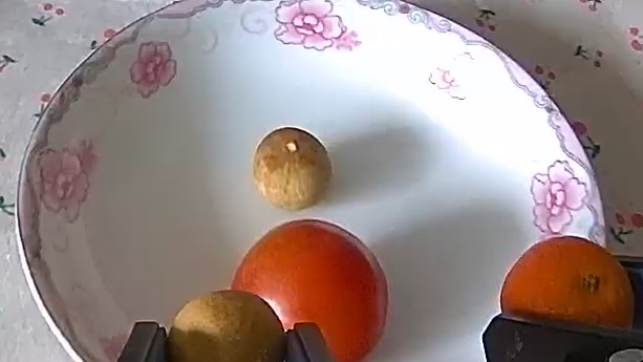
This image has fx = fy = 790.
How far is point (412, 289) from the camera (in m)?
0.246
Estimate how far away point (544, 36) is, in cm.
33.1
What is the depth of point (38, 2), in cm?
33.7
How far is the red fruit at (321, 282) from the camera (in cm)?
21.8
